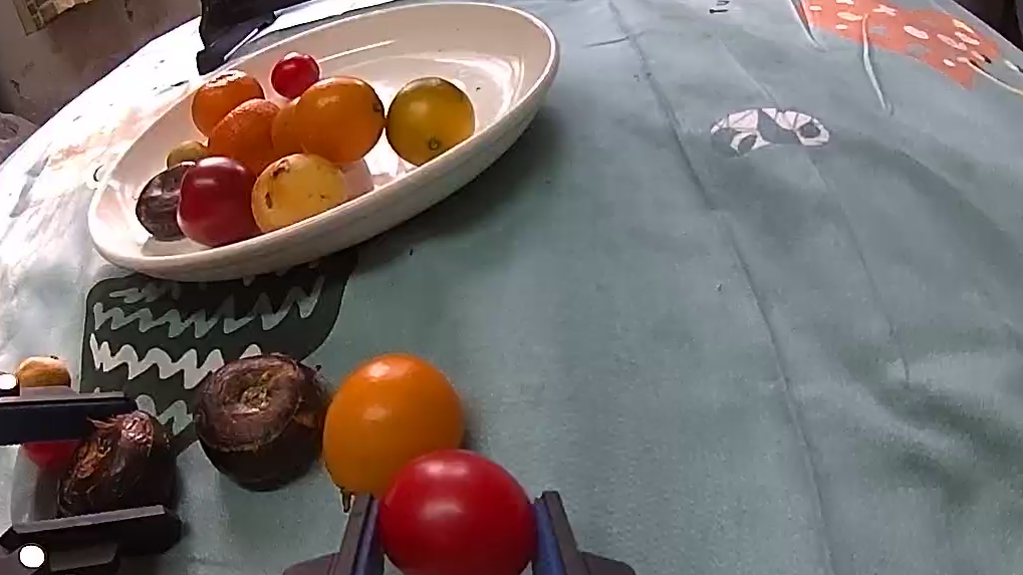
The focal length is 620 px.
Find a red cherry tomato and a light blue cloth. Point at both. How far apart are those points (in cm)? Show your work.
Red cherry tomato: at (456, 518), depth ≈ 10.8 cm
Light blue cloth: at (846, 337), depth ≈ 15.3 cm
Gap in the image plane ≈ 11.7 cm
Depth gap = 15.3 - 10.8 = 4.5 cm
Straight-line distance = sqrt(gap in the image plane^2 + depth gap^2) = sqrt(11.7^2 + 4.5^2) = 12.5 cm
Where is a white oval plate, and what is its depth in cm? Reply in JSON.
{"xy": [500, 51], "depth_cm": 31.4}
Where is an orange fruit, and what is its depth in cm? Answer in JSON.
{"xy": [232, 87], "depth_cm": 32.5}
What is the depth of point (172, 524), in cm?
16.4
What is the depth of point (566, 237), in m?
0.215
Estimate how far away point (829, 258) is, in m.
0.172
